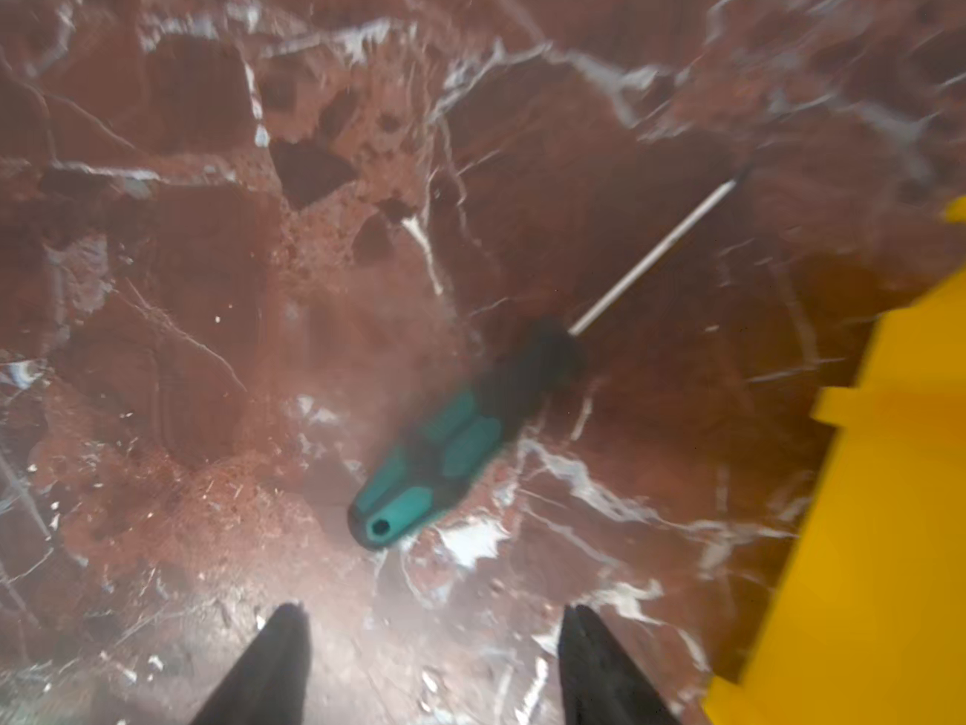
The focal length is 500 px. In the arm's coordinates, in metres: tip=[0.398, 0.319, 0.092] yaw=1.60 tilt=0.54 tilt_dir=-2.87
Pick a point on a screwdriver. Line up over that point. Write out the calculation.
Screwdriver: pixel (433, 463)
Going straight down, the gripper lands at: (455, 514)
Error right in the image ~ -0.003 m
Error up in the image ~ 0.020 m
Image right, in the arm's axes = (cos(yaw), sin(yaw)) = (cos(1.60), sin(1.60)) = (-0.029, 1.000)
Image up, in the arm's axes = (-sin(yaw), cos(yaw)) = (-1.000, -0.029)
Move = error right * image right + error up * image up = -0.003 * (-0.029, 1.000) + 0.020 * (-1.000, -0.029) = (-0.020, -0.004) m
New position = tip + move = (0.398, 0.319) + (-0.020, -0.004) = (0.378, 0.315) m
Length of the move = sqrt((-0.020)**2 + (-0.004)**2) = 0.02040 m
Lined up to begin with (within 0.02 m)? 0.02040 >= 0.02, so no
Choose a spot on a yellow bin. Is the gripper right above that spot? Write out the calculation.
Yellow bin: pixel (958, 651)
Going straight down, the gripper lands at: (455, 514)
Error right in the image ~ 0.101 m
Error up in the image ~ -0.005 m
Image right, in the arm's axes = (cos(yaw), sin(yaw)) = (cos(1.60), sin(1.60)) = (-0.029, 1.000)
Image up, in the arm's axes = (-sin(yaw), cos(yaw)) = (-1.000, -0.029)
Move = error right * image right + error up * image up = 0.101 * (-0.029, 1.000) + (-0.005) * (-1.000, -0.029) = (0.002, 0.101) m
New position = tip + move = (0.398, 0.319) + (0.002, 0.101) = (0.400, 0.420) m
Length of the move = sqrt(0.002**2 + 0.101**2) = 0.101 m
Lined up (within 0.02 m)? 0.101 >= 0.02, so no
